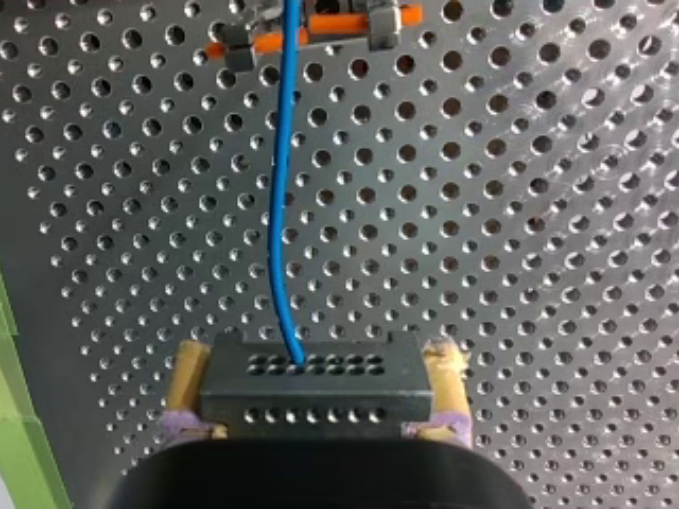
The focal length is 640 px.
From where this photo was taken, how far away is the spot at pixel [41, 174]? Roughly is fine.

approximately 32 centimeters

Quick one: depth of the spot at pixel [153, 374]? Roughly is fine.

approximately 37 centimeters

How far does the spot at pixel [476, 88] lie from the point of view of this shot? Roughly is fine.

approximately 29 centimeters

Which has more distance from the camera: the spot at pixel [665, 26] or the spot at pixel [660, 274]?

the spot at pixel [660, 274]

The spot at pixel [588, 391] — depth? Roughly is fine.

approximately 36 centimeters

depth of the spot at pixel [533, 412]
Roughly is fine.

approximately 37 centimeters

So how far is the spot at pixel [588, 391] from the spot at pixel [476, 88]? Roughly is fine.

approximately 18 centimeters

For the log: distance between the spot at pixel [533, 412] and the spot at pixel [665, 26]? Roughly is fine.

approximately 21 centimeters

